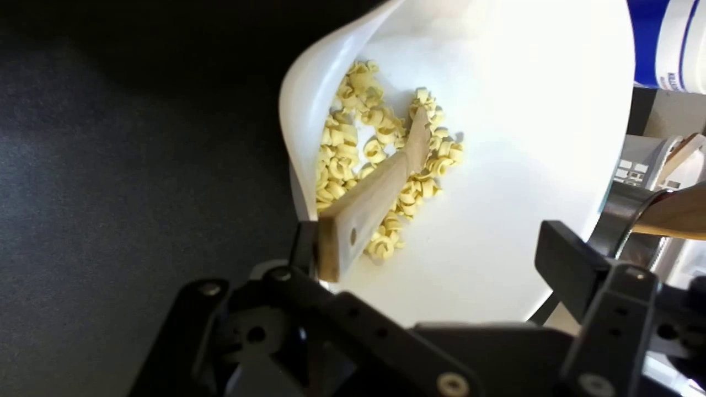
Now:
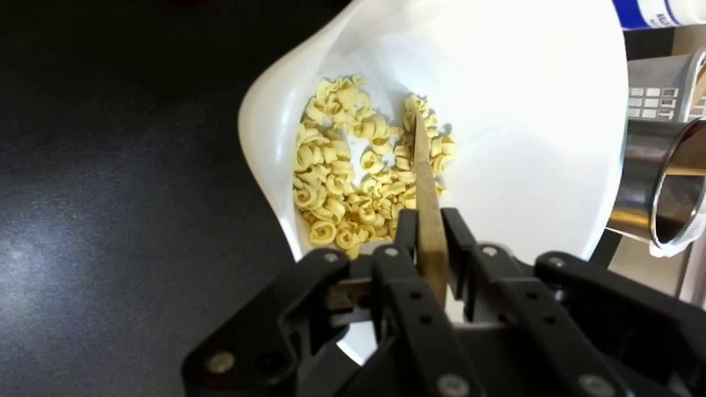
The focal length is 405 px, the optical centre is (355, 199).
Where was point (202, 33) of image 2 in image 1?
out of view
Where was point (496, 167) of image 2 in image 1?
[489, 182]
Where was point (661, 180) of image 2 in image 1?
[626, 236]
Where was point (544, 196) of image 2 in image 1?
[528, 218]
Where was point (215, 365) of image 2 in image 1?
on the gripper
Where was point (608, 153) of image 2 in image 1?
[596, 190]
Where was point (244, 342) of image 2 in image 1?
on the gripper
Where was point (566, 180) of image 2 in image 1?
[552, 207]
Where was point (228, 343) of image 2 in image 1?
on the gripper
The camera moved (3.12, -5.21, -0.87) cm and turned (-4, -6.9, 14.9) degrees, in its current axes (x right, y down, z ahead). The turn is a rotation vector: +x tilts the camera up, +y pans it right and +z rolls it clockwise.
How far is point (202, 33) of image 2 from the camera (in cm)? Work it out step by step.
In image 1: out of view, so can't triangulate
Depth ~ 28.6 cm
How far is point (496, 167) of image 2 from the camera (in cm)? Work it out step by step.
In image 1: (489, 182)
Lens distortion: small
Without the rotation = (489, 182) rotated by (4, 6.9, -14.9) degrees = (533, 110)
Parallax in y = 110 - 167 = -57 px
Pixels from centre = 110 - 199 = -89 px
Depth = (focal length * move down - pixels from centre * move ahead) / parallax = (405 * (-5.21) - (-89) * (-0.87)) / (-57) = (-2110.05 - 77.43) / (-57) = -2187.48 / (-57) = 38.4 cm
